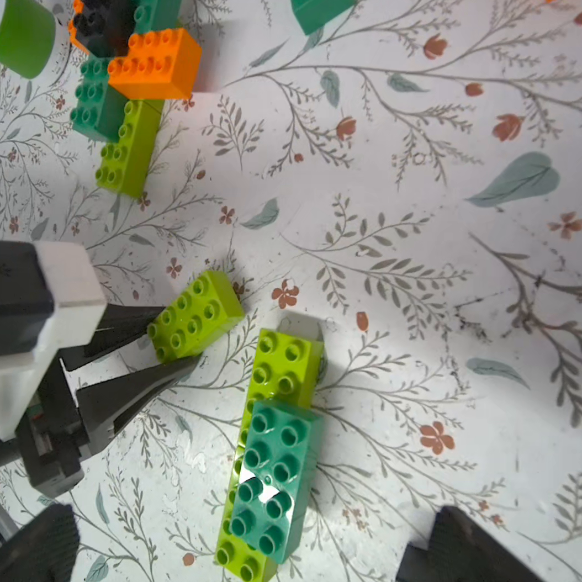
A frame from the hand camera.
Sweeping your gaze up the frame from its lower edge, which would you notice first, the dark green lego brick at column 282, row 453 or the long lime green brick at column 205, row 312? the dark green lego brick
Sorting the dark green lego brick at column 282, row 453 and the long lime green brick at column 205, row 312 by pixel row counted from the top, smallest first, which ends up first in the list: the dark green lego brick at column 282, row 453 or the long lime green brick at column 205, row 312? the long lime green brick
